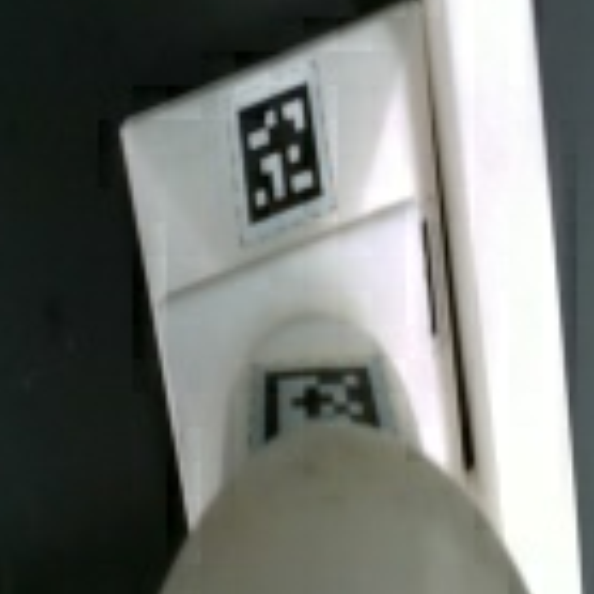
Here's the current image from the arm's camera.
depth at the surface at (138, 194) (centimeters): 18.7
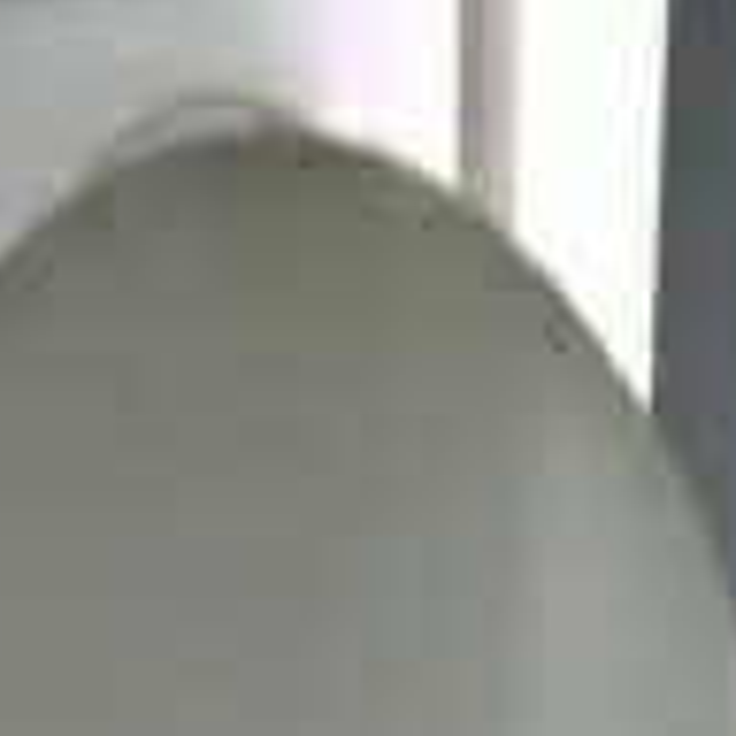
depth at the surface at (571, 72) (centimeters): 16.8
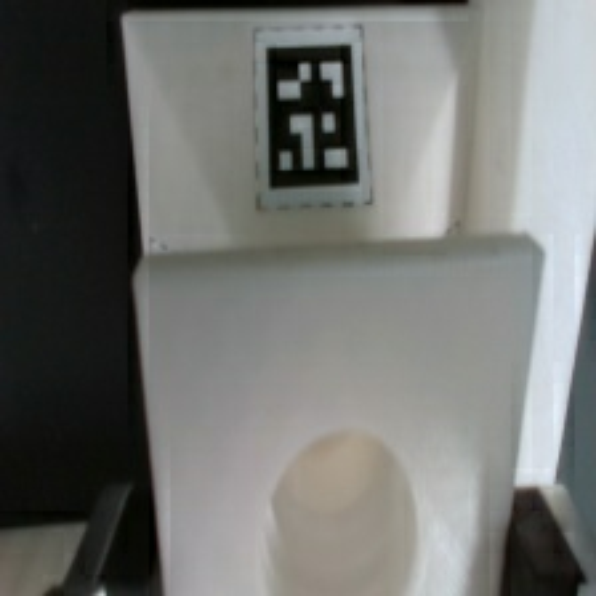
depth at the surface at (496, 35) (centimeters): 9.6
